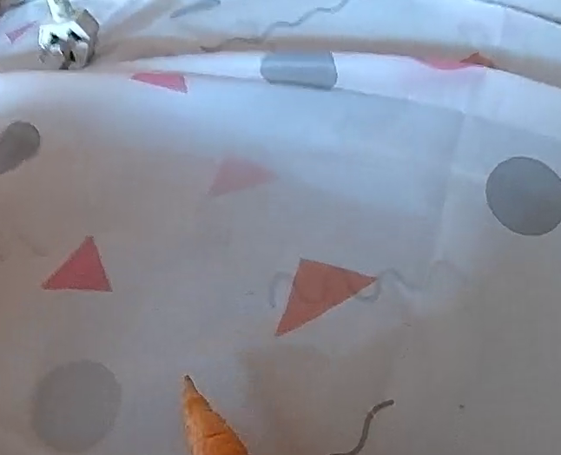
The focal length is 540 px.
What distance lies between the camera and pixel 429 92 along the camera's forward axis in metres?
0.19

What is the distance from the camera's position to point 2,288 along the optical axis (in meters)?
0.18

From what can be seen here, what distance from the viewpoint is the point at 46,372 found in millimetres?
153

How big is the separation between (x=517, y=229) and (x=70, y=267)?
0.514 ft

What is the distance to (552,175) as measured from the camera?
178 mm

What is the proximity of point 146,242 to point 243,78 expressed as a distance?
0.251 ft

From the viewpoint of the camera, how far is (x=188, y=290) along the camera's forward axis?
16.9 centimetres

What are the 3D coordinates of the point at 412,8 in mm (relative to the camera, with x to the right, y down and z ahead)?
(66, -115, 252)

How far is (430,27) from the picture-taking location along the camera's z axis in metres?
0.24

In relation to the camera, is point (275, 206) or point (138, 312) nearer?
point (138, 312)

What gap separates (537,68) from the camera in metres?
0.22

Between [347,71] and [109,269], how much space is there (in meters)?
0.11

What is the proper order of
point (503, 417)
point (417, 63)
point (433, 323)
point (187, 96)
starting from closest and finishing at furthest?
point (503, 417) → point (433, 323) → point (417, 63) → point (187, 96)

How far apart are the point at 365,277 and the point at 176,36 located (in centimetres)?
18.5

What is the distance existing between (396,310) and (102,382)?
9.2 centimetres

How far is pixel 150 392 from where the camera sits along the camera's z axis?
0.15 metres

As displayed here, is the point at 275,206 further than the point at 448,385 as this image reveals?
Yes

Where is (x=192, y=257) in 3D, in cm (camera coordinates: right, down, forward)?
(-3.0, 1.0, 17.8)

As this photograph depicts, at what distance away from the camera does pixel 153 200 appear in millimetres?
196

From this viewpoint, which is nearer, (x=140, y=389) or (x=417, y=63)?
(x=140, y=389)

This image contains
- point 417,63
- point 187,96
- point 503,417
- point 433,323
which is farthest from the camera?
point 187,96

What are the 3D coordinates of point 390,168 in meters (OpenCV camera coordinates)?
(0.040, -0.022, 0.192)
